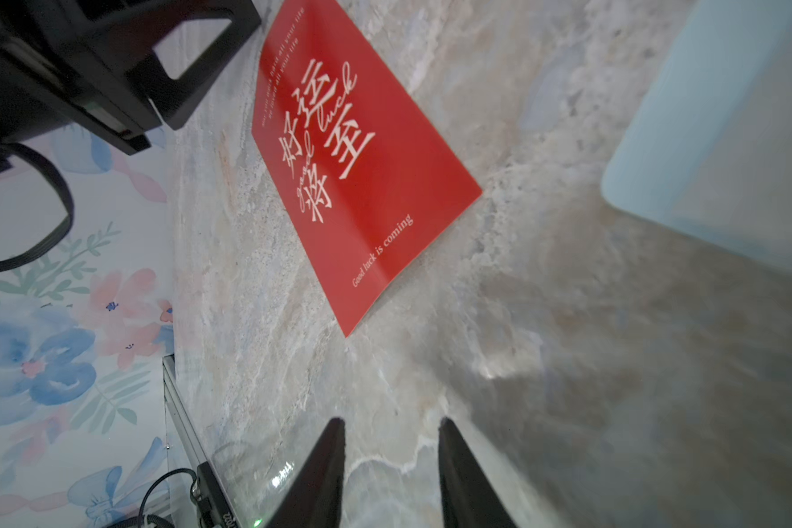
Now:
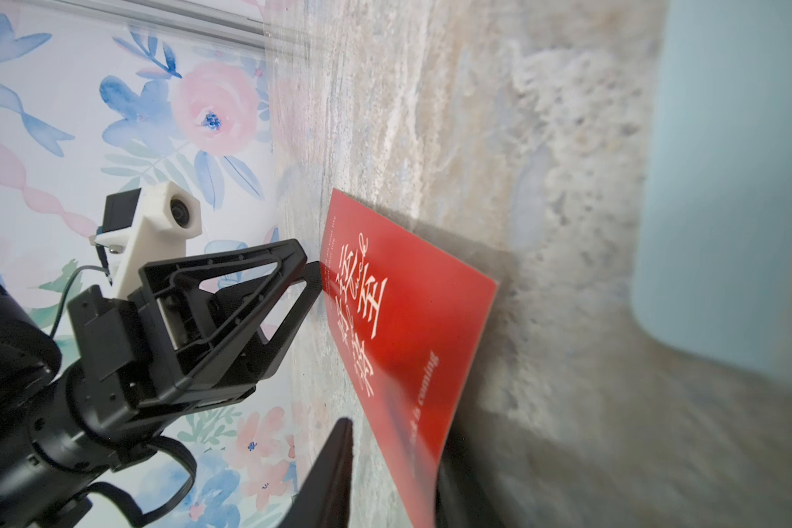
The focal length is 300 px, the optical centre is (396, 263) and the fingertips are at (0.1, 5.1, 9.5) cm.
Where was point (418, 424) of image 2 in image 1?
[378, 258]
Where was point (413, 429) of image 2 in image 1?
[371, 259]
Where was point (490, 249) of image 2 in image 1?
[498, 125]
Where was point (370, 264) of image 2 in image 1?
[355, 106]
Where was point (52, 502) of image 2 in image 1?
out of view
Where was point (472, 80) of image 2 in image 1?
out of view
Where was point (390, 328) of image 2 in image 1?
[366, 175]
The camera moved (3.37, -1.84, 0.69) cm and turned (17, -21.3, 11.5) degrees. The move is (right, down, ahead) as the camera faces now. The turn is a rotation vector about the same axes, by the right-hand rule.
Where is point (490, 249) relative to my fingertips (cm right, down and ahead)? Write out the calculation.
Same point in image 1: (498, 125)
Lens distortion: small
With the camera's turn undone = (498, 125) rotated by (-17, 21.3, -11.5) degrees = (601, 176)
Parallax in x = 601 - 490 = 111 px
Pixels from centre = 601 - 396 = 205 px
Depth = (focal length × move right - pixels from centre × move ahead) / parallax = (300 × 3.37 - 205 × 0.69) / 111 = (1011 - 141.45) / 111 = 869.55 / 111 = 7.8 cm
Right of the camera = (x - centre x) × depth / focal length = (490 - 396) × 7.8 / 300 = 2.4 cm
Down from the camera = (y - centre y) × depth / focal length = (249 - 263) × 7.8 / 300 = -0.4 cm
Offset = (right, down, depth) - fingertips = (2.4, -0.4, 7.8) - (0.1, 5.1, 9.5) = (2.3, -5.5, -1.7) cm
Would the fingertips close on that exact spot? no
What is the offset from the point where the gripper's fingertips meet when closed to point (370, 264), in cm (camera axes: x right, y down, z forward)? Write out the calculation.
Same point in image 1: (355, 106)
Lens distortion: small
With the camera's turn undone = (355, 106) rotated by (-17, 21.3, -11.5) degrees = (447, 206)
Parallax in x = 447 - 370 = 77 px
Pixels from centre = 447 - 396 = 51 px
Depth = (focal length × move right - pixels from centre × move ahead) / parallax = (300 × 3.37 - 51 × 0.69) / 77 = (1011 - 35.19) / 77 = 975.81 / 77 = 12.7 cm
Right of the camera = (x - centre x) × depth / focal length = (370 - 396) × 12.7 / 300 = -1.1 cm
Down from the camera = (y - centre y) × depth / focal length = (264 - 263) × 12.7 / 300 = 0.0 cm
Offset = (right, down, depth) - fingertips = (-1.1, 0.0, 12.7) - (0.1, 5.1, 9.5) = (-1.2, -5.1, 3.2) cm
Would the fingertips close on that exact spot? no
